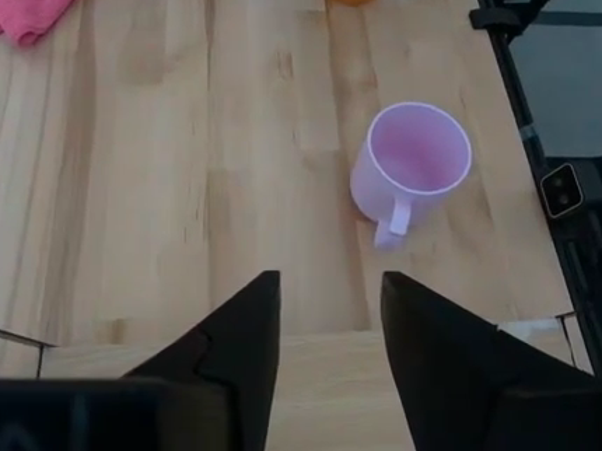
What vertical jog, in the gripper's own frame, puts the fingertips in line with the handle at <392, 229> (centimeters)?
The gripper should go 7.3 cm down.
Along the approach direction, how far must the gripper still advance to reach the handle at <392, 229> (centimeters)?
23.2 cm from the fingertips.
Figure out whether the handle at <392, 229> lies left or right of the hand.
Easy: right.
